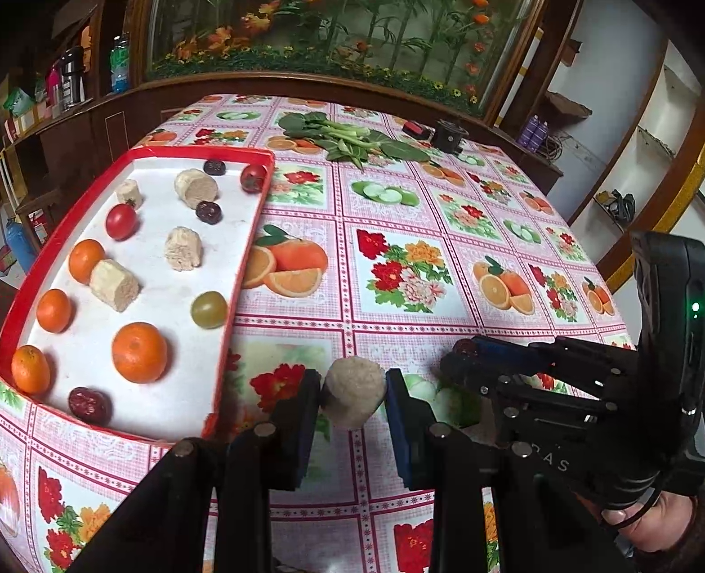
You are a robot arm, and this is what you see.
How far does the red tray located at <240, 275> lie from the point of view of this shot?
16.4 centimeters.
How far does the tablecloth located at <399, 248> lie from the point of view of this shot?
26.4 centimeters.
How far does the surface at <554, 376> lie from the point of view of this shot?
14.0 centimeters.
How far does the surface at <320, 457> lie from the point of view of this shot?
13.3 centimeters.
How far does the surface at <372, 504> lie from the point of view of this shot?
12.0 centimeters.
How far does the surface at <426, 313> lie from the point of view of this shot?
21.9 centimeters.
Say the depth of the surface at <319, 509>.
Estimated at 11.2 centimeters.
